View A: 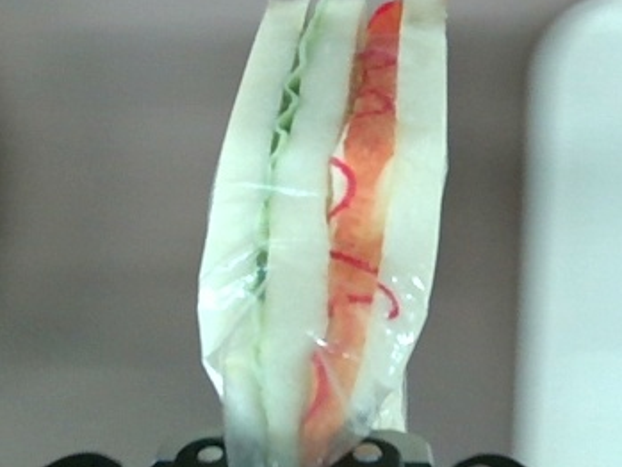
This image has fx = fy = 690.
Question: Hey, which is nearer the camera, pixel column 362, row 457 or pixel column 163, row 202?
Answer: Pixel column 362, row 457

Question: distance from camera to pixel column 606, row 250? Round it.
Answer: 31 centimetres

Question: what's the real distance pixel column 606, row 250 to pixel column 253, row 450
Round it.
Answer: 24 centimetres

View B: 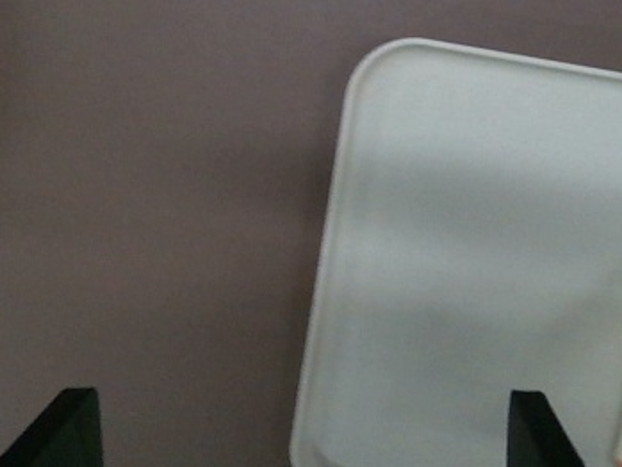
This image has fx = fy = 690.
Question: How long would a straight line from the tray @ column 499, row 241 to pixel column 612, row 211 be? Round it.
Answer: 6 centimetres

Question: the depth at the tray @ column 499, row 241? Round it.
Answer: 36 centimetres

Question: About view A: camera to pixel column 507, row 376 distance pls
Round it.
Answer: 34 centimetres

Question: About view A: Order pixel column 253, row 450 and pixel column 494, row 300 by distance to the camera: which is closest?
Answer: Pixel column 253, row 450

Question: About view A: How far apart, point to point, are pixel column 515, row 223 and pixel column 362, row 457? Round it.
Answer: 21 centimetres

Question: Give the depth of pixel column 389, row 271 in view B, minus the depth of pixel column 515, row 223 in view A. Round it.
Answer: 7 centimetres

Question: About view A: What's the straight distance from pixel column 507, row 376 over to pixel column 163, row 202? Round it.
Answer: 18 centimetres

